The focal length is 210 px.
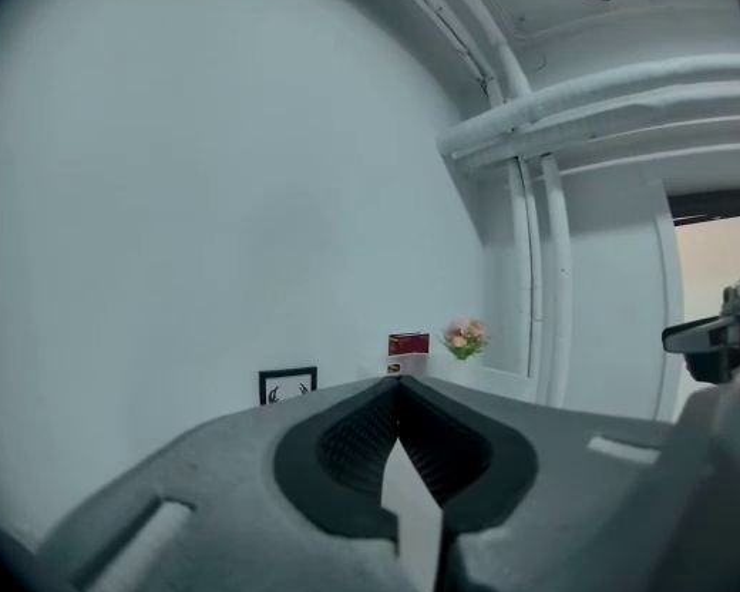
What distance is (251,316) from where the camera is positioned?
487 mm

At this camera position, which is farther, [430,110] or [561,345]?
[430,110]

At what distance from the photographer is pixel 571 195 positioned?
78.9 centimetres

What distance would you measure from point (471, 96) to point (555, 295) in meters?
1.532

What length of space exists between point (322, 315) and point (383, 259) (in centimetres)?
28.5

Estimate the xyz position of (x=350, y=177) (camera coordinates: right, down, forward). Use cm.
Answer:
(-7.0, -38.4, 63.8)

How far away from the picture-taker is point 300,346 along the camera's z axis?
56.3cm

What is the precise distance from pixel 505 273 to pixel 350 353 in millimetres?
1049

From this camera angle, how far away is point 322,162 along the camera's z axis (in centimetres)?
57.5

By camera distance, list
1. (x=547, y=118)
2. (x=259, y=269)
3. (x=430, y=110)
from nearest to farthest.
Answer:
(x=259, y=269) < (x=547, y=118) < (x=430, y=110)

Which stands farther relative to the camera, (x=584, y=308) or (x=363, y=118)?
(x=584, y=308)

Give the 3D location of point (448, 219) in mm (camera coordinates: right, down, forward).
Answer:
(391, -382, 982)

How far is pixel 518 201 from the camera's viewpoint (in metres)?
0.873

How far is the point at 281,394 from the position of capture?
0.520 m

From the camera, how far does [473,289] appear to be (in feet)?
3.731

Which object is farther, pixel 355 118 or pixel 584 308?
pixel 584 308

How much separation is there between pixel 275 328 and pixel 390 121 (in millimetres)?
891

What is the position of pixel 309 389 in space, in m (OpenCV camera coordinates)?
(-0.167, 0.254, 0.566)

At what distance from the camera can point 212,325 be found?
436 mm

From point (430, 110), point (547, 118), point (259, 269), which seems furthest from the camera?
point (430, 110)

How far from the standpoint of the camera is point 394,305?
764mm

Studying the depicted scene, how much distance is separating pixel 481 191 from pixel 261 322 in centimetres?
147.0

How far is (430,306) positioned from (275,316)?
24.25 inches
